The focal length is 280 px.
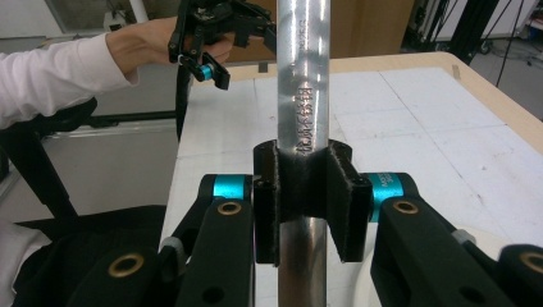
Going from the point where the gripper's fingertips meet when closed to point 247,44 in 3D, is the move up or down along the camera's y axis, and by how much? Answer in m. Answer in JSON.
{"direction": "up", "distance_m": 0.151}

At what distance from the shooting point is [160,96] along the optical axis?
5.955ft

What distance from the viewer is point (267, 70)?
0.61 m

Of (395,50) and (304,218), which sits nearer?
(304,218)

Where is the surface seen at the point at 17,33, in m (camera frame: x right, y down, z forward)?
(-2.230, -1.048, 2.435)

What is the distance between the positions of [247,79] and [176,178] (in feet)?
0.95

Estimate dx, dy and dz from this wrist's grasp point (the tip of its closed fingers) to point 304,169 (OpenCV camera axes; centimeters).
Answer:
(0.3, -0.1, -1.6)

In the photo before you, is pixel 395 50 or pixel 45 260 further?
pixel 395 50

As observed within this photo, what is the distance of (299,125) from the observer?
0.10 m

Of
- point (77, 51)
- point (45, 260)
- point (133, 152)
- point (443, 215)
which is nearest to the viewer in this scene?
point (443, 215)

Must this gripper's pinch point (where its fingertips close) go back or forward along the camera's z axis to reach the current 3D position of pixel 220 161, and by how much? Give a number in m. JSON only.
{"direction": "forward", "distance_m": 0.280}

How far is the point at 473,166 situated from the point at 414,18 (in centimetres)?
220.6

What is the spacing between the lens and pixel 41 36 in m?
2.48

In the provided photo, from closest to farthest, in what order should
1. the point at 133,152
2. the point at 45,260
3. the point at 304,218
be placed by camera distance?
the point at 304,218, the point at 45,260, the point at 133,152

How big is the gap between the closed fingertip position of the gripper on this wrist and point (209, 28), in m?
0.29

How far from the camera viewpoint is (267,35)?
355 millimetres

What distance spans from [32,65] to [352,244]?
49.2cm

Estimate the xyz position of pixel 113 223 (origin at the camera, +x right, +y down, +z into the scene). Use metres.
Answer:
(-0.334, 0.149, 0.586)

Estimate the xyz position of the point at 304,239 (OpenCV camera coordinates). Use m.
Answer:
(0.011, 0.030, 0.097)

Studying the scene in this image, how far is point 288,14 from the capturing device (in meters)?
0.10

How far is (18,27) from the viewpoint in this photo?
2.41 metres

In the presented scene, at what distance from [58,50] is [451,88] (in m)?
0.65

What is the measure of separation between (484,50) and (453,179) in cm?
251.4

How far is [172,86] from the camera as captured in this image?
190.1cm

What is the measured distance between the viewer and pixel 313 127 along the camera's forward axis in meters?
0.10

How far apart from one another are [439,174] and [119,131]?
1.60 metres
